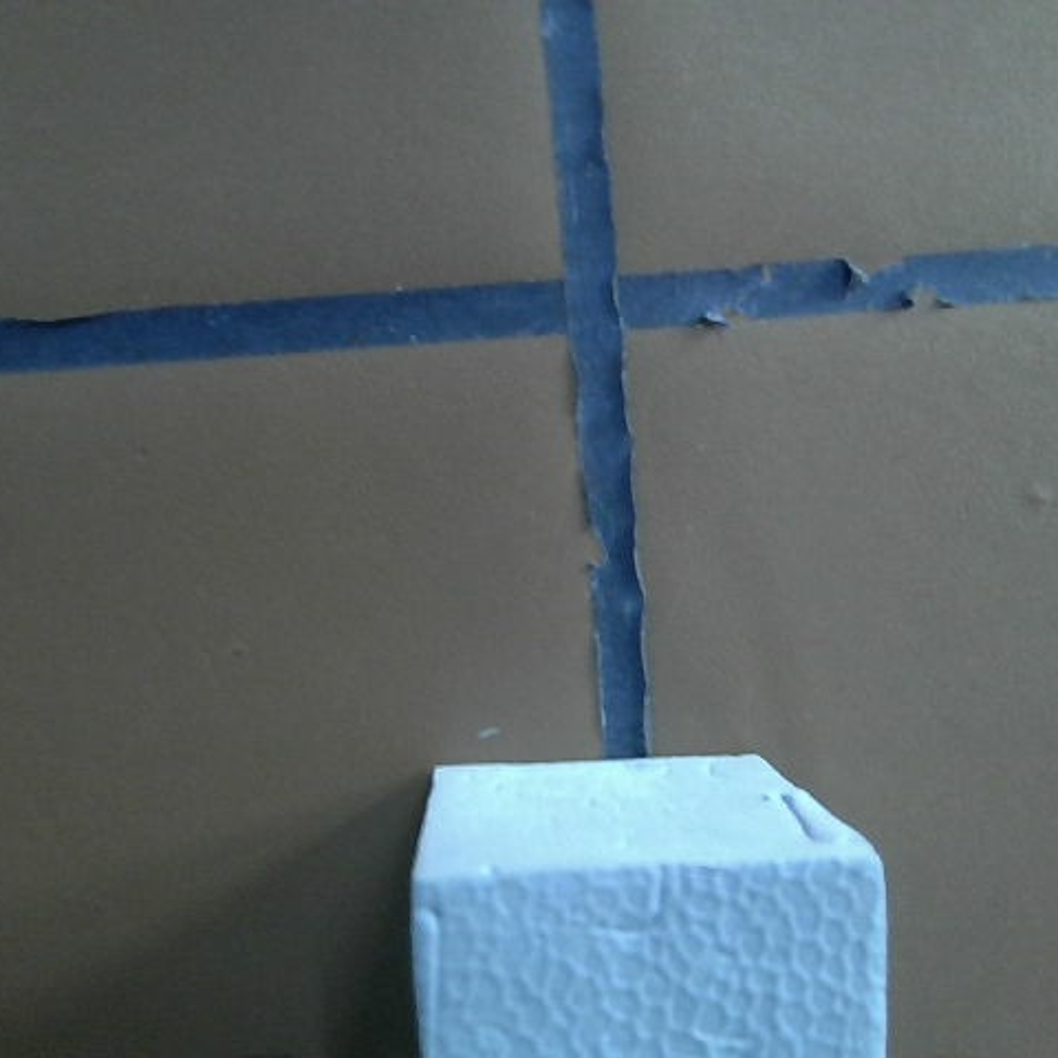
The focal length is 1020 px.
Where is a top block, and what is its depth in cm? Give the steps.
Location: (662, 904)
Endpoints: (413, 907), (884, 907)
Apparent size = 884 - 413 = 471 px
Real size ≈ 5.9 cm
Depth = focal length * real size / apparent size = 1020 * 5.9 / 471 = 12.8 cm
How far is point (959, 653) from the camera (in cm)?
18.9
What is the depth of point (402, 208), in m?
0.184
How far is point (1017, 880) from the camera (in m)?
0.190
